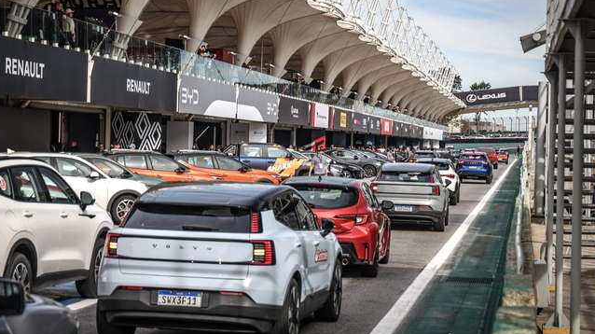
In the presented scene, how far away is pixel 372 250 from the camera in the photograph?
45.2 feet

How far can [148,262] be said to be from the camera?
8078mm

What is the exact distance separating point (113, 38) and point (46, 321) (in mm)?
27227

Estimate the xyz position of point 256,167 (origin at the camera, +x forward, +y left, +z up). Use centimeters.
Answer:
(3524, 152, -2)

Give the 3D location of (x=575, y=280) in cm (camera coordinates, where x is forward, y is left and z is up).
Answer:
(773, -229, -93)

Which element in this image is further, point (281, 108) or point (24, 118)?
point (281, 108)

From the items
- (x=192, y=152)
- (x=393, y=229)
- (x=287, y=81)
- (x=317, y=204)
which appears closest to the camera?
(x=317, y=204)

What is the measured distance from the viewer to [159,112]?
1447 inches

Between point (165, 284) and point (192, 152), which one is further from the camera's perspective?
point (192, 152)

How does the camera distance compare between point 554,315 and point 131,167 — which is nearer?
point 554,315

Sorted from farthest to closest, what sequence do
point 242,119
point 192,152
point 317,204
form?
point 242,119
point 192,152
point 317,204

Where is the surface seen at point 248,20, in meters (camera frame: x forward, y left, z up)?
(55.12, 2.87, 8.57)

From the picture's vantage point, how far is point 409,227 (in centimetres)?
2320

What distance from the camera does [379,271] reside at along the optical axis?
48.6 feet

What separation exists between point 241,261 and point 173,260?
577 mm

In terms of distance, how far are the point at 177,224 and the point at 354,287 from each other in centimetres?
523

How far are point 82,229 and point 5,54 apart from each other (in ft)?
47.1

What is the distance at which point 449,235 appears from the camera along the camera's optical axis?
21.0m

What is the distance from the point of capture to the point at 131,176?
2133cm

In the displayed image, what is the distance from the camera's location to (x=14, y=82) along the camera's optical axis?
80.5 feet

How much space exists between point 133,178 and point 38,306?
1668 cm

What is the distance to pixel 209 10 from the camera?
47.1 m

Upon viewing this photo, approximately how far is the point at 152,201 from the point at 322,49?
6471 cm
